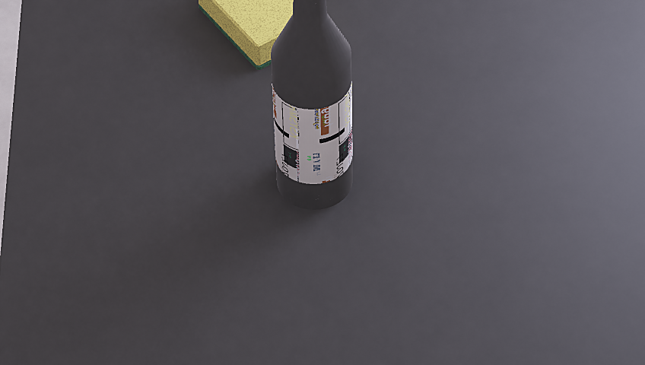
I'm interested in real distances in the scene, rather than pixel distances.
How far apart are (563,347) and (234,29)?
0.504 metres

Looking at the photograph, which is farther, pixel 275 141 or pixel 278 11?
pixel 278 11

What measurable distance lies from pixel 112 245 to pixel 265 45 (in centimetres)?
27.8

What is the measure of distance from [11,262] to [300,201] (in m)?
0.289

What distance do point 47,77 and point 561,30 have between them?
54.0 centimetres

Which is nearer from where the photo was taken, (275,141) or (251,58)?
(275,141)

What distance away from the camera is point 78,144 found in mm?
2491

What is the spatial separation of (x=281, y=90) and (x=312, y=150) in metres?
0.079

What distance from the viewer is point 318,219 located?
2.424 metres

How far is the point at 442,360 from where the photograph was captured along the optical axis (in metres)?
2.313

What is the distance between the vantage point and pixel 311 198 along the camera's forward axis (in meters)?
2.419

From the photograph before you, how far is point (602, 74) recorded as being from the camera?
8.338 feet

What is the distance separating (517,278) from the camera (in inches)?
93.43

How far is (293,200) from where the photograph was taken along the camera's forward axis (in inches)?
95.70

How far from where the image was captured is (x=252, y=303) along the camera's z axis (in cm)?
235.9

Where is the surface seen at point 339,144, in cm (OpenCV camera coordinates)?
(1.6, -3.7, 237.0)

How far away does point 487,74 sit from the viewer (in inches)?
100.15

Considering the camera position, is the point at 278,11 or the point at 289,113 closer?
the point at 289,113

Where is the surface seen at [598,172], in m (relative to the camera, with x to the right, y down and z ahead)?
(0.276, -0.009, 2.456)

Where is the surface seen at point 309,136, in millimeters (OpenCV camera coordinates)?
(-12, -44, 2347)

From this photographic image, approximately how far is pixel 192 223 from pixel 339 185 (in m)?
0.150
